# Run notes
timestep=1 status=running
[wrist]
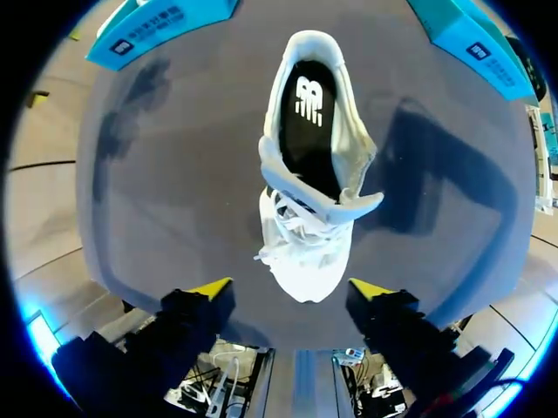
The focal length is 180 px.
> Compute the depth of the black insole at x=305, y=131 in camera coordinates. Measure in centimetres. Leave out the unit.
18.7
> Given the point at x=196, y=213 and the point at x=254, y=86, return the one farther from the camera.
point at x=196, y=213
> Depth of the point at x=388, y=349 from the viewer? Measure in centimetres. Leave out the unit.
5.7
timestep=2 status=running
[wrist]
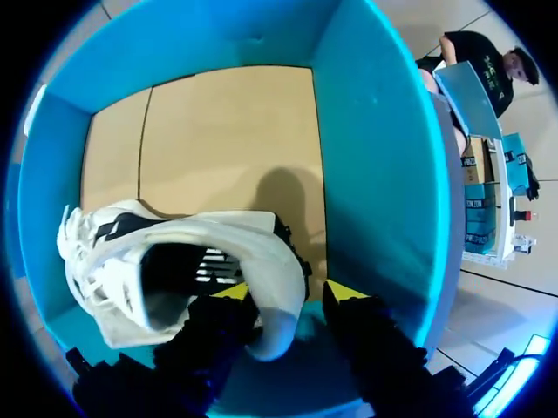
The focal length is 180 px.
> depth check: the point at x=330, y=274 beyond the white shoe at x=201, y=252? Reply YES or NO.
YES
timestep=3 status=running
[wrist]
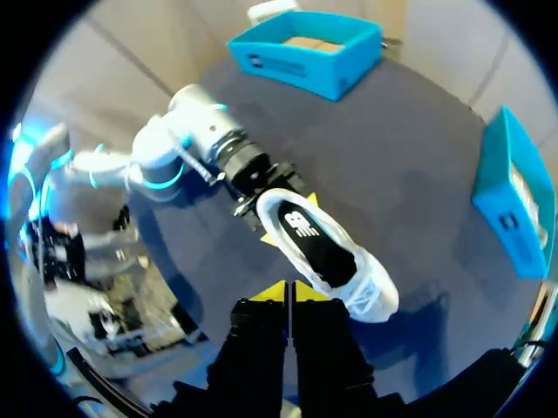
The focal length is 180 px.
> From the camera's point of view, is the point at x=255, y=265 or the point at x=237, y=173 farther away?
point at x=255, y=265
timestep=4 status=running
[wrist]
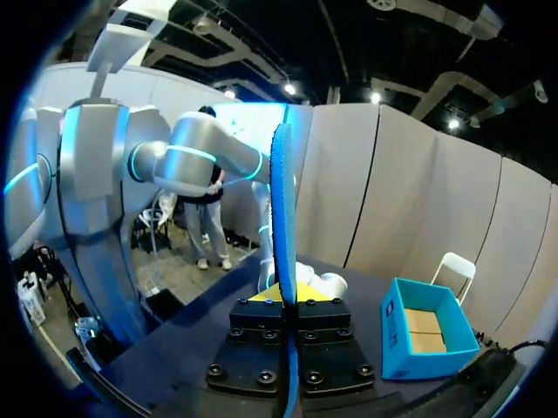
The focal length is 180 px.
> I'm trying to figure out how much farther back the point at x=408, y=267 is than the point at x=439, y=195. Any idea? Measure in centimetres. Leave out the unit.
27.7
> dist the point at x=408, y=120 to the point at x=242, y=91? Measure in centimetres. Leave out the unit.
468.7
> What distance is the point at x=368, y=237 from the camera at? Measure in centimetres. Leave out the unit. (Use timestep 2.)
11.3
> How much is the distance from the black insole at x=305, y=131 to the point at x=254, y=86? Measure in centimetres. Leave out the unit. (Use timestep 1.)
11.5
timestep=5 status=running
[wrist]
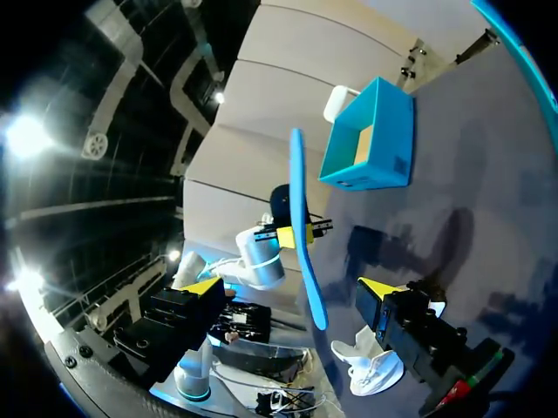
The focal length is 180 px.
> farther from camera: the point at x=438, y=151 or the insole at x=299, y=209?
point at x=438, y=151
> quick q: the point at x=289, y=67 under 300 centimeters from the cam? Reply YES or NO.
YES
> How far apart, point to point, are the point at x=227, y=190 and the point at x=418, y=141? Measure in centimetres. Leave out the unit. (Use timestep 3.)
45.4
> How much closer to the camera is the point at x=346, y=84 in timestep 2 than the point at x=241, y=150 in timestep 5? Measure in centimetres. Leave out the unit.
163.6
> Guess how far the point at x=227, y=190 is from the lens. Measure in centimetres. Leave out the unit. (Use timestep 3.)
39.6
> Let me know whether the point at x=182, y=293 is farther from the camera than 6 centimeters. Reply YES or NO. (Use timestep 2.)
YES
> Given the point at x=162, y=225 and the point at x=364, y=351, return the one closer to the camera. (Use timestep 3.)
point at x=364, y=351
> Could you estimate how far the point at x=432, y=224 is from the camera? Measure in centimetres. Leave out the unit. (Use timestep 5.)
30.2
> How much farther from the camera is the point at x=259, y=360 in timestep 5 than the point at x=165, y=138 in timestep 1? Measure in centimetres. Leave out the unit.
186.3
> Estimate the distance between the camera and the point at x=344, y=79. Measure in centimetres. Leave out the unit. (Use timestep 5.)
152.9
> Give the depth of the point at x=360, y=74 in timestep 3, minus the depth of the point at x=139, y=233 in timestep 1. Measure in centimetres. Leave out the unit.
10.4
